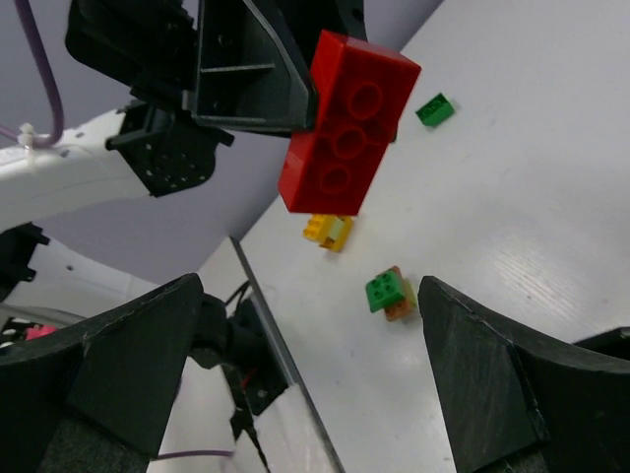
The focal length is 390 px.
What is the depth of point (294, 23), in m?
0.193
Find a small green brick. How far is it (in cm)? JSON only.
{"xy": [433, 109], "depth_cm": 57.0}
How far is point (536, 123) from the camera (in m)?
0.468
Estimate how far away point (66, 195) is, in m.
0.313
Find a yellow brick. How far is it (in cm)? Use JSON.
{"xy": [324, 230], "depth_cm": 57.0}
